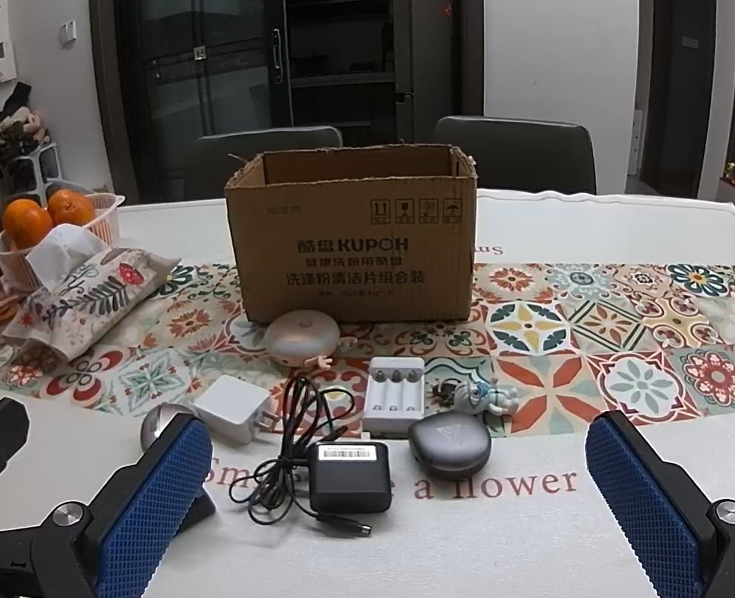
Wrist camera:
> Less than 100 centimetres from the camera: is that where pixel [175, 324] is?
Yes.
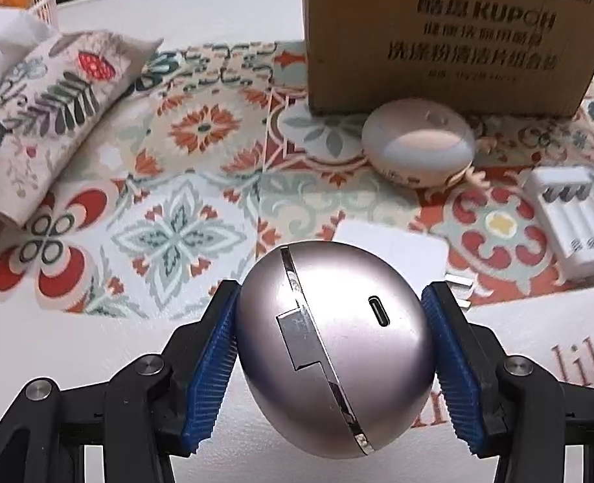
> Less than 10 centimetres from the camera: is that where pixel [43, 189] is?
No.
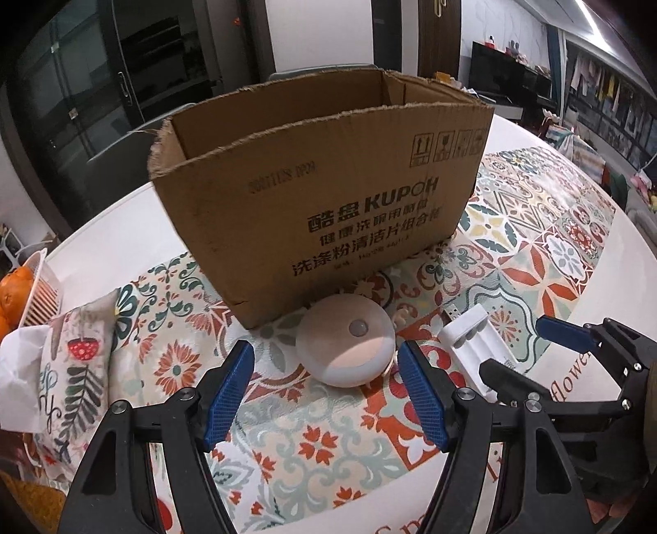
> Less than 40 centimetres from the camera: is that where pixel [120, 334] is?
Yes.
